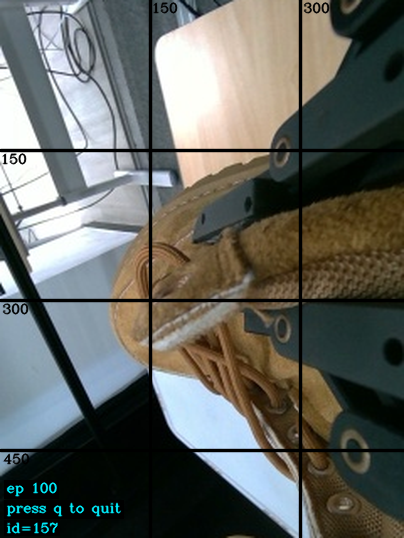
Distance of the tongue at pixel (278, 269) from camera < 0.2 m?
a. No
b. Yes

b

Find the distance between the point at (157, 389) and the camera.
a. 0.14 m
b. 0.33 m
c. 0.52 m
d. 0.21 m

c

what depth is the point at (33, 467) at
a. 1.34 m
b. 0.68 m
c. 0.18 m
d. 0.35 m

a

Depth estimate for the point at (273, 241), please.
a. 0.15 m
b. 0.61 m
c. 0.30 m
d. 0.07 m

d

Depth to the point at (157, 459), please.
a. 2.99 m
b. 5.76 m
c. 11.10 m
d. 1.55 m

d

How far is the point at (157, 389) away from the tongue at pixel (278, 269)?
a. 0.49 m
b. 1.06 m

a

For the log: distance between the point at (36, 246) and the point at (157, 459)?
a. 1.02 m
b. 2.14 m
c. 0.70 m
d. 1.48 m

d

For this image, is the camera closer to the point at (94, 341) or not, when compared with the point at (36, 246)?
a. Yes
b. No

a

